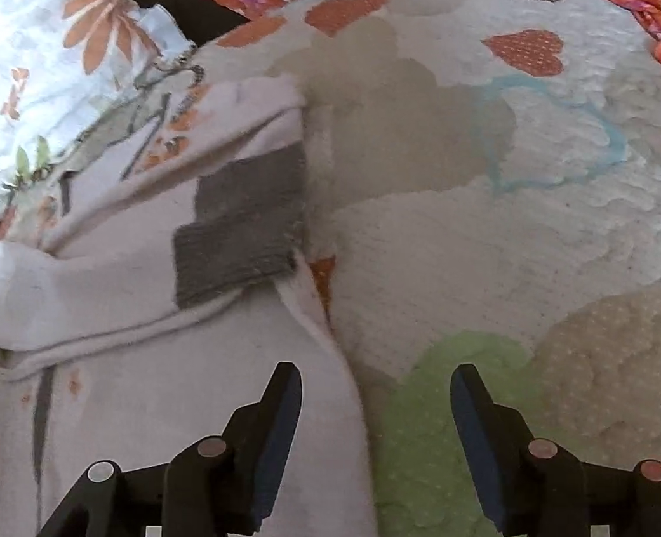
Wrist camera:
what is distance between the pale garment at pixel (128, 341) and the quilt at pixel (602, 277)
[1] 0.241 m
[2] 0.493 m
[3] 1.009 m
1
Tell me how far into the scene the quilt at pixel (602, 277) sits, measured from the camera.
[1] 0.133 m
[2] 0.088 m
1
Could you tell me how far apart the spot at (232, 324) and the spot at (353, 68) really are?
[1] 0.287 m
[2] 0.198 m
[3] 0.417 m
2
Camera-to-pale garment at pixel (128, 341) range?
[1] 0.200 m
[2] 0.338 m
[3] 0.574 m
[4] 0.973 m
1
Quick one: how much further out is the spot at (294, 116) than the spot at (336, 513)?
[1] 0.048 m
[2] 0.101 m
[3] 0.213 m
2
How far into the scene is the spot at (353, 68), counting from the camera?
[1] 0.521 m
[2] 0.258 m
2
